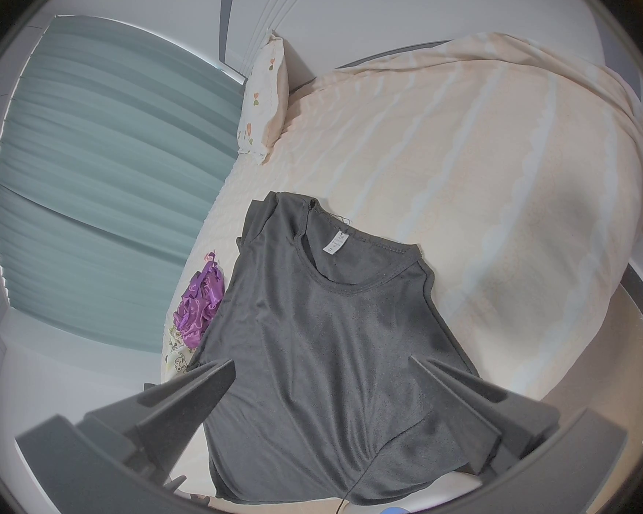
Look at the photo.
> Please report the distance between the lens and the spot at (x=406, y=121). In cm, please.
22.3 cm.
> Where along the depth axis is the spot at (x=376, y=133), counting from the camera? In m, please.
0.259 m.
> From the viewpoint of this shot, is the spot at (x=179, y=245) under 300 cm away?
Yes.
